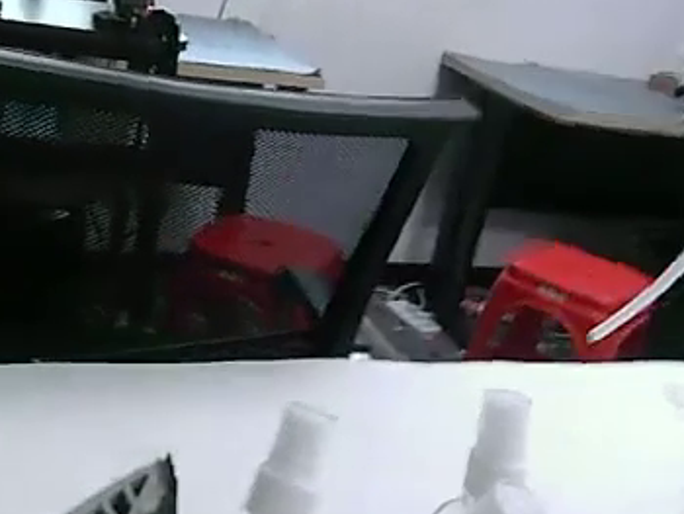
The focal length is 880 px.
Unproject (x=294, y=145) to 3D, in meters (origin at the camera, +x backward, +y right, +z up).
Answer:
(-0.642, -0.035, 0.080)

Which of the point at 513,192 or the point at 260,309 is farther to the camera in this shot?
the point at 513,192

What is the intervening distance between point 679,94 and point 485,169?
54.6 centimetres

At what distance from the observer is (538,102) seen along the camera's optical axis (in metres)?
1.96

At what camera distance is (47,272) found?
68.2 centimetres

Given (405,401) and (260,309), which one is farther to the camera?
(260,309)

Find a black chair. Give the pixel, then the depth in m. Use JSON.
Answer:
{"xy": [128, 118], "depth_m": 0.584}

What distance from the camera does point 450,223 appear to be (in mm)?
2262

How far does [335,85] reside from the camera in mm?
2160

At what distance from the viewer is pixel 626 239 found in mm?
2433

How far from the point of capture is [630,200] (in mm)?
2382

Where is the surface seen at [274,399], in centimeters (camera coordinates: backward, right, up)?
(-58.0, -4.4, -9.5)

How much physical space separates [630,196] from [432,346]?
687 mm

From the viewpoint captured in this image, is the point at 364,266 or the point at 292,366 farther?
the point at 364,266

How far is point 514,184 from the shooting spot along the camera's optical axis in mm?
2243

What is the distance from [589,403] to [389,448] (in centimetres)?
18.5

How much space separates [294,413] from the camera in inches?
11.95

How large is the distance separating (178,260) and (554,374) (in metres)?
0.31
